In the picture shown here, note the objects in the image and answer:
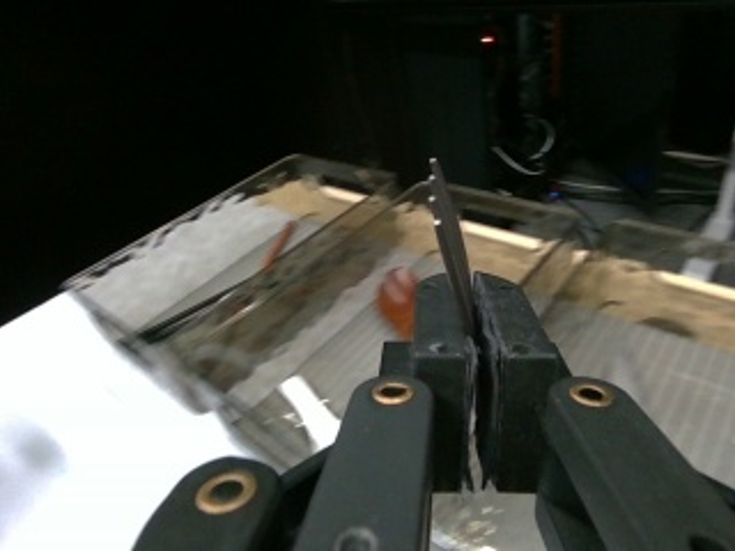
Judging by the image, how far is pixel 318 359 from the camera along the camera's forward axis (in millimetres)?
407

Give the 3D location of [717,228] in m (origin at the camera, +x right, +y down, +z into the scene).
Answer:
(1.042, -0.141, 1.391)

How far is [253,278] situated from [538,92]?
1598 millimetres

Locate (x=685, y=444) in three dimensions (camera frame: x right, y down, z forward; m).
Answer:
(0.189, 0.101, 0.280)

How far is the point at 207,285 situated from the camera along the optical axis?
52.8cm

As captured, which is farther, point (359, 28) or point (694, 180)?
point (694, 180)

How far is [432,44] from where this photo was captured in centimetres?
131.0

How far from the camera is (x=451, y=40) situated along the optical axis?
1.28 metres

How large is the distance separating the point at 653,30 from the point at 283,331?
4.366 feet

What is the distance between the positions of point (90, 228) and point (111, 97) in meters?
0.23

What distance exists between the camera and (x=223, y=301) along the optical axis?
0.37 meters

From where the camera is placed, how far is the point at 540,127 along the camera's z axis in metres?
1.68

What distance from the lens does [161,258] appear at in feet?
1.62

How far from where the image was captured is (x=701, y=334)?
0.34 m

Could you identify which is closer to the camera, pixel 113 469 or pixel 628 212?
pixel 113 469

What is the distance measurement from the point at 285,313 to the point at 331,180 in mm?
219

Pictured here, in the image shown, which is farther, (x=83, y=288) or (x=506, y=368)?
(x=83, y=288)
